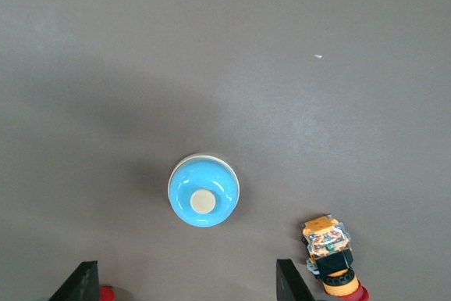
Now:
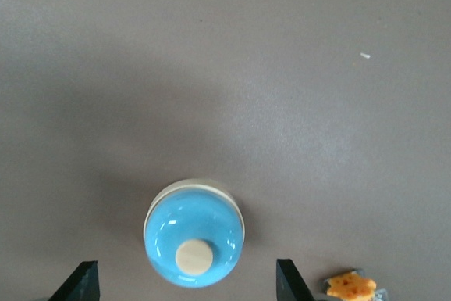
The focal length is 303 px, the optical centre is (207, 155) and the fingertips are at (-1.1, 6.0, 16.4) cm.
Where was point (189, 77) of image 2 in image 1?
[193, 81]
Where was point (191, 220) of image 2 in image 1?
[199, 178]
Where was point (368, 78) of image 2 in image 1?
[322, 72]
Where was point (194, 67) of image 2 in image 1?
[196, 74]
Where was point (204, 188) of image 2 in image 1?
[208, 158]
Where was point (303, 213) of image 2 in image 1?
[282, 173]
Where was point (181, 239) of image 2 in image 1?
[193, 190]
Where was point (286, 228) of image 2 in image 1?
[271, 185]
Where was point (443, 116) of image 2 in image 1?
[380, 96]
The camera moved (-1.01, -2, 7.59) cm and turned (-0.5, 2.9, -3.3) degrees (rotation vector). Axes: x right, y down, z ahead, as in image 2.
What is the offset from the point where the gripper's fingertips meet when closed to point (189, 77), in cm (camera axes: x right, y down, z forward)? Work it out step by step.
Match in image 1: (193, 81)
Lens distortion: small
With the camera's turn undone = (193, 81) rotated by (0.5, -2.9, 3.3) degrees = (182, 77)
Shift in x = 182 - 189 = -7 px, too small to triangulate
Depth: about 18.4 cm
Right of the camera = (x - centre x) * depth / focal length = (189 - 207) * 18.4 / 303 = -1.1 cm
Down from the camera = (y - centre y) * depth / focal length = (77 - 155) * 18.4 / 303 = -4.7 cm
Offset = (right, down, depth) - fingertips = (-1.1, -4.7, 18.4) - (-1.1, 6.0, 16.4) = (0.0, -10.7, 2.0) cm
Would the fingertips close on that exact spot? no
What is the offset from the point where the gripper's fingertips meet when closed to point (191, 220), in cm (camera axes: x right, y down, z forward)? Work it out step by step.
Match in image 1: (199, 178)
Lens distortion: small
With the camera's turn undone = (199, 178) rotated by (0.5, -2.9, 3.3) degrees = (182, 174)
Shift in y = 174 - 220 = -46 px
Pixels from centre = 174 - 155 = 19 px
Depth = (focal length * move down - pixels from centre * move ahead) / shift = (303 * (-2) - 19 * 7.59) / (-46) = (-606 - 144.21) / (-46) = -750.21 / (-46) = 16.3 cm
Right of the camera = (x - centre x) * depth / focal length = (191 - 207) * 16.3 / 303 = -0.9 cm
Down from the camera = (y - centre y) * depth / focal length = (220 - 155) * 16.3 / 303 = 3.5 cm
Offset = (right, down, depth) - fingertips = (-0.9, 3.5, 16.3) - (-1.1, 6.0, 16.4) = (0.2, -2.5, -0.1) cm
Would the fingertips close on that exact spot? no
